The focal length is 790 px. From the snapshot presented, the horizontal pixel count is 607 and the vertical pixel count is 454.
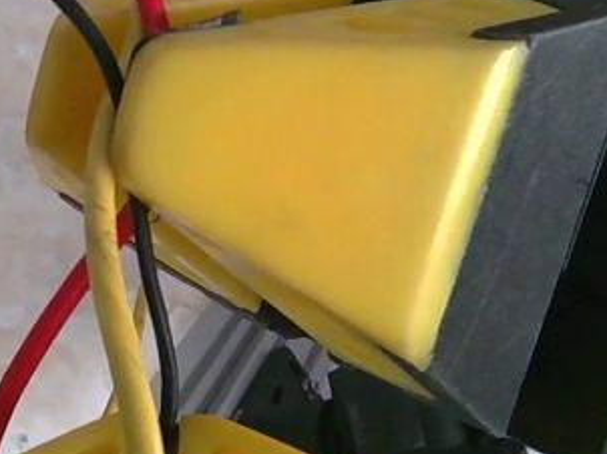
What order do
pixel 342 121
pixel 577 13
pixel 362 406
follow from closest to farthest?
pixel 342 121 → pixel 577 13 → pixel 362 406

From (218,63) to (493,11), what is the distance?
40 mm

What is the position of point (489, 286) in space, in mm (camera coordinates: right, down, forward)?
(20, 6, 93)

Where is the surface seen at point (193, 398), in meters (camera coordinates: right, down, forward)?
(-0.065, 0.100, 0.467)

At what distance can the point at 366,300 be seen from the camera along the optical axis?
8.1cm

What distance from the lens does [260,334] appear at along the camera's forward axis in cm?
55.3

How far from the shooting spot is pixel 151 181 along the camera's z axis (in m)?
0.078

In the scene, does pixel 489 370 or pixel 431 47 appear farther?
pixel 489 370

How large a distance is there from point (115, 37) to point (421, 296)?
0.160ft

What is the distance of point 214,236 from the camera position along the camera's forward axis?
79mm

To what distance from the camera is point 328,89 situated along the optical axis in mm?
78

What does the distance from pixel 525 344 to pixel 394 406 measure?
302 mm

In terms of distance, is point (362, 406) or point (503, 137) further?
point (362, 406)

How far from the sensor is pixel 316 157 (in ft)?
0.258

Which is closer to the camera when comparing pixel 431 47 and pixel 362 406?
pixel 431 47

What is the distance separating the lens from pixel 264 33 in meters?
0.080

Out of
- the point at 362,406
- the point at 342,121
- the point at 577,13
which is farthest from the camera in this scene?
the point at 362,406

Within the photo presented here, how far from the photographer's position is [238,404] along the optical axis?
50.0 cm

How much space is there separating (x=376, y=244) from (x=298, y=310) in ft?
0.048

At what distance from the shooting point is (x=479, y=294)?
92 mm

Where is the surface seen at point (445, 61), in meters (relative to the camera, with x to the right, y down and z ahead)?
(0.013, -0.016, 0.079)

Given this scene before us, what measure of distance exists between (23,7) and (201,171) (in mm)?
446

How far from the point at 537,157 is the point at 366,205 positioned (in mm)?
24
